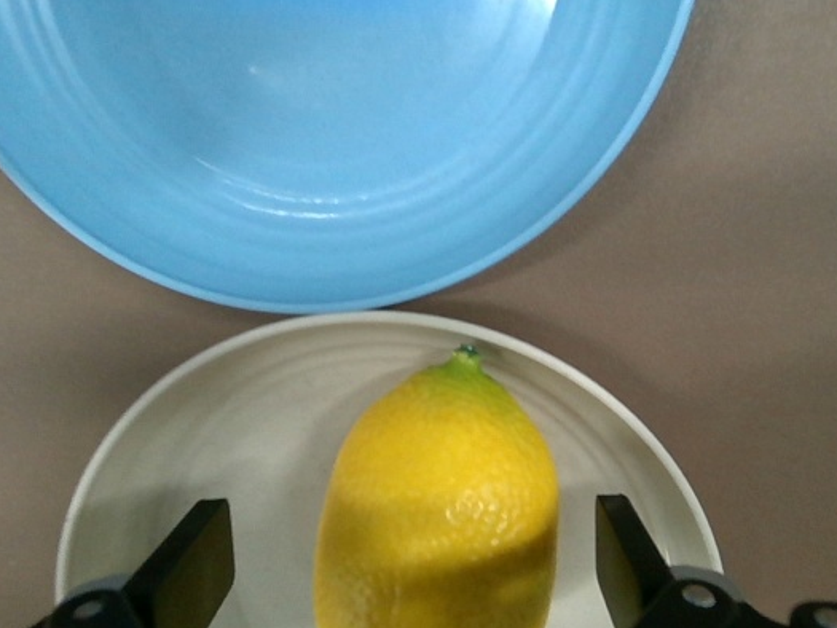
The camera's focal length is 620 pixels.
For horizontal centring in the photo, must the blue plate @ (290, 104) travel left or right?
a. left
b. right
b

In comparison with the lemon, is the blue plate @ (290, 104) positioned left or right in the photo?
a. left
b. right
a

